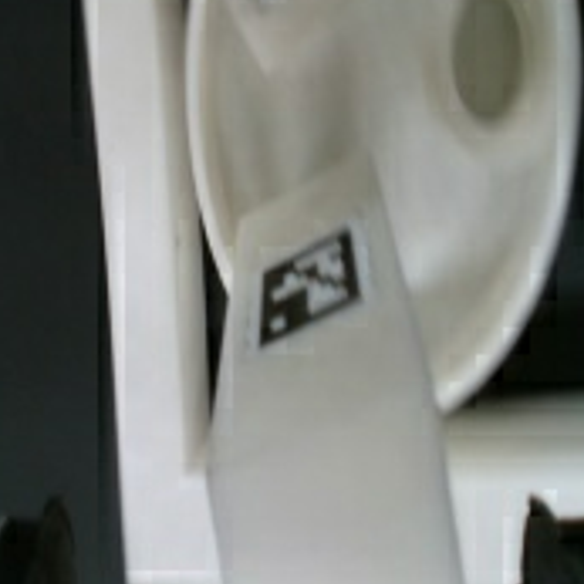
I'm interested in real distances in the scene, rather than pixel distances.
Determine the distance from point column 373, row 548 to point column 494, row 437. Use a full sentence.
The distance separating point column 373, row 548 and point column 494, row 437 is roughly 0.078 metres.

Looking at this photo, what's the depth of point column 187, row 406? Use a full sentence.
Point column 187, row 406 lies at roughly 0.154 metres from the camera.

Less than 0.093 metres between the lens and point column 494, row 437? Reply YES or NO.
NO.

Which of these is closer to the viewer: point column 177, row 18 or point column 48, row 329? Use a full sentence.
Between point column 177, row 18 and point column 48, row 329, the one that comes first in depth is point column 177, row 18.

Estimate the distance between the camera and point column 373, row 548. Use a full sentence.
Point column 373, row 548 appears at a camera distance of 0.080 metres.

